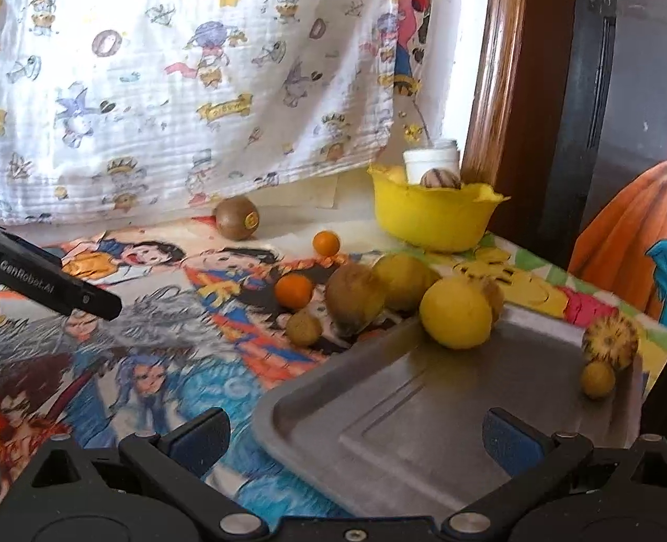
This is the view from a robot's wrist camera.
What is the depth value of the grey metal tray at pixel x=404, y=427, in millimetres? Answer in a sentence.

In camera coordinates, the grey metal tray at pixel x=404, y=427 has a depth of 216 mm.

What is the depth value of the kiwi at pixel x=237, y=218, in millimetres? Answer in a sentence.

In camera coordinates, the kiwi at pixel x=237, y=218 has a depth of 488 mm.

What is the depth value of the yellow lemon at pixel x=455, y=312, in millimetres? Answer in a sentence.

In camera coordinates, the yellow lemon at pixel x=455, y=312 has a depth of 290 mm.

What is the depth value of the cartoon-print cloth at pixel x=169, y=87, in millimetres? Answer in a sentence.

In camera coordinates, the cartoon-print cloth at pixel x=169, y=87 has a depth of 387 mm.

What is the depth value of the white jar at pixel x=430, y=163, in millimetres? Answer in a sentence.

In camera coordinates, the white jar at pixel x=430, y=163 has a depth of 516 mm.

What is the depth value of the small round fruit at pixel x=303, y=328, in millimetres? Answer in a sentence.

In camera coordinates, the small round fruit at pixel x=303, y=328 has a depth of 286 mm.

